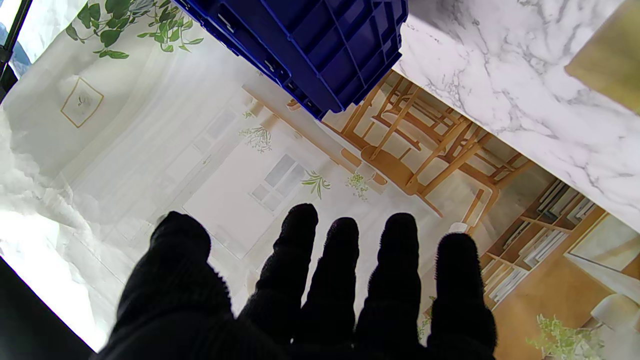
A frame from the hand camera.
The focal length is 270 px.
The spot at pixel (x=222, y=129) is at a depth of 30.3 in.
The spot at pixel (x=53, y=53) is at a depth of 31.4 in.
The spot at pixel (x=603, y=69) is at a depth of 5.2 in.
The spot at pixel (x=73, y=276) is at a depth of 30.1 in.
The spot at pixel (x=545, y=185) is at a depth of 24.9 in.
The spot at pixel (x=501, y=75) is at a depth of 10.6 in.
